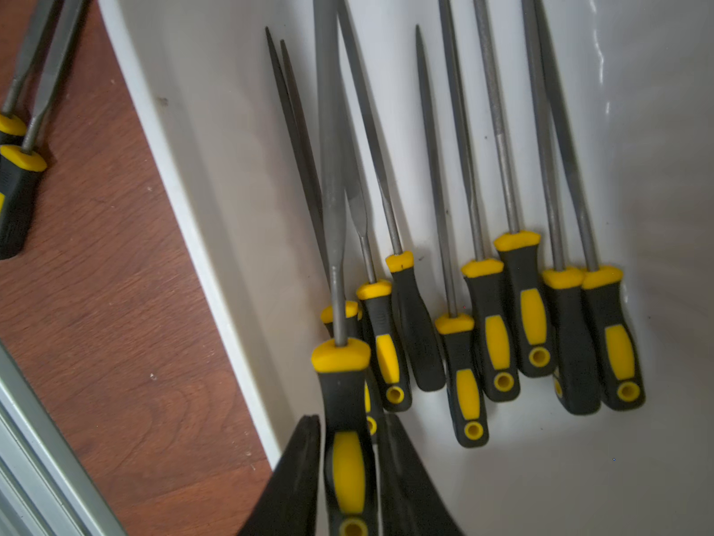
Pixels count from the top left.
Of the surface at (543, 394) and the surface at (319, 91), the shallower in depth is the surface at (319, 91).
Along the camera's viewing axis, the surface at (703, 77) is 92 mm out.
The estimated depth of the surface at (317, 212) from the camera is 140 mm.
